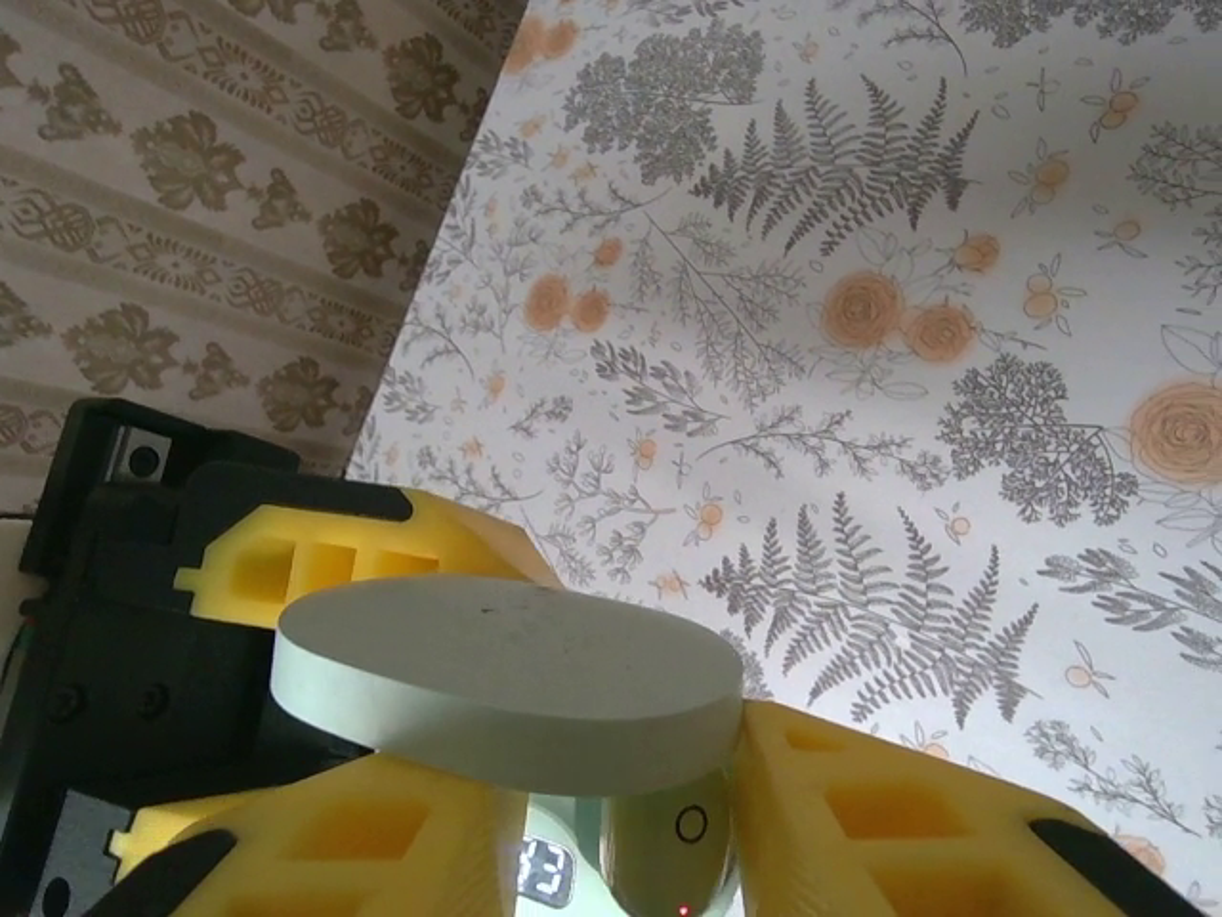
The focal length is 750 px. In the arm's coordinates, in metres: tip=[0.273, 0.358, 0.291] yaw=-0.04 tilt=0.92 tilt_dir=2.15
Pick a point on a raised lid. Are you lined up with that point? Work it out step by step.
Raised lid: at (506, 679)
Where the gripper would land if lowered vertically: (1021, 677)
Error right in the picture ~ 0.001 m
Error up in the picture ~ 0.008 m
Picture right, in the arm's axes = (cos(yaw), sin(yaw)) = (cos(-0.04), sin(-0.04)) = (0.999, -0.040)
Picture up, in the arm's axes = (-sin(yaw), cos(yaw)) = (0.040, 0.999)
Move = error right * picture right + error up * picture up = 0.001 * (0.999, -0.040) + 0.008 * (0.040, 0.999) = (0.001, 0.008) m
Target = tip + move = (0.273, 0.358) + (0.001, 0.008) = (0.274, 0.366) m
Distance to move = sqrt(0.001**2 + 0.008**2) = 0.008 m
Lined up (within 0.02 m)? 0.008 < 0.02, so yes
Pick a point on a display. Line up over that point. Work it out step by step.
Display: at (541, 875)
Where the gripper would land if lowered vertically: (1021, 677)
Error right in the picture ~ -0.019 m
Error up in the picture ~ -0.019 m
Picture right, in the arm's axes = (cos(yaw), sin(yaw)) = (cos(-0.04), sin(-0.04)) = (0.999, -0.040)
Picture up, in the arm's axes = (-sin(yaw), cos(yaw)) = (0.040, 0.999)
Move = error right * picture right + error up * picture up = -0.019 * (0.999, -0.040) + (-0.019) * (0.040, 0.999) = (-0.020, -0.018) m
Target = tip + move = (0.273, 0.358) + (-0.020, -0.018) = (0.253, 0.340) m
Distance to move = sqrt((-0.020)**2 + (-0.018)**2) = 0.027 m
Already lined up (within 0.02 m)? 0.027 >= 0.02, so no
